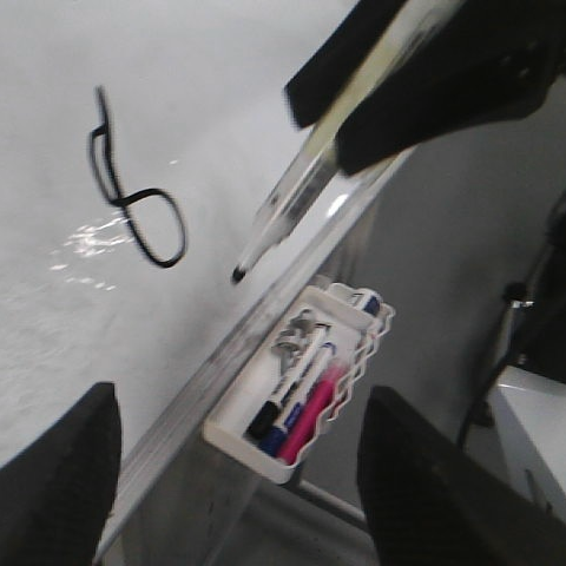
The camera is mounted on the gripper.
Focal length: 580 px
sideways move needed to align with the marker at (283, 425)?
[1] 1.5 inches to the right [2] 1.5 inches to the left
[1]

what depth is the marker at (283, 425) at
[1] 32.6 inches [2] 55.4 inches [3] 19.2 inches [4] 94.1 inches
[3]

